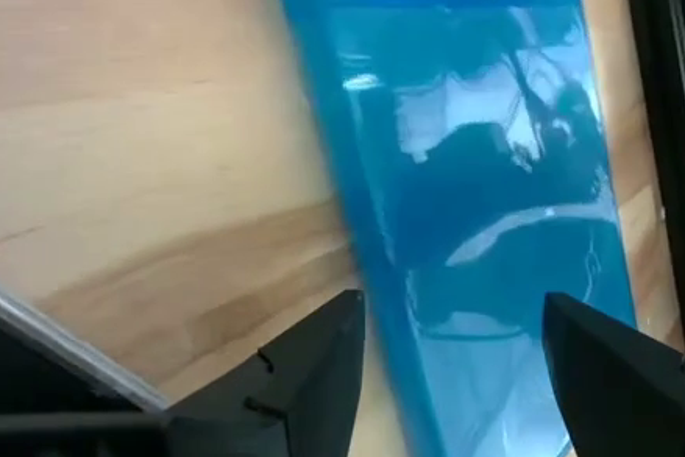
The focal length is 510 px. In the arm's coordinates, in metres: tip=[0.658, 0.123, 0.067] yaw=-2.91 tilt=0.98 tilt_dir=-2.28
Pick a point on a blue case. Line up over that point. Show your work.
Blue case: pixel (440, 31)
Spot straight below the gripper: (373, 314)
Offset right in the picture ~ 0.013 m
Offset up in the picture ~ 0.078 m
Picture right, in the arm's axes = (cos(yaw), sin(yaw)) = (cos(-2.91), sin(-2.91)) = (-0.973, -0.230)
Picture up, in the arm's axes = (-sin(yaw), cos(yaw)) = (0.230, -0.973)
Move = offset right * picture right + offset up * picture up = 0.013 * (-0.973, -0.230) + 0.078 * (0.230, -0.973) = (0.005, -0.079) m
Target = tip + move = (0.658, 0.123) + (0.005, -0.079) = (0.663, 0.044) m
Length of the move = sqrt(0.005**2 + (-0.079)**2) = 0.079 m
Already lined up (within 0.02 m)? 0.079 >= 0.02, so no
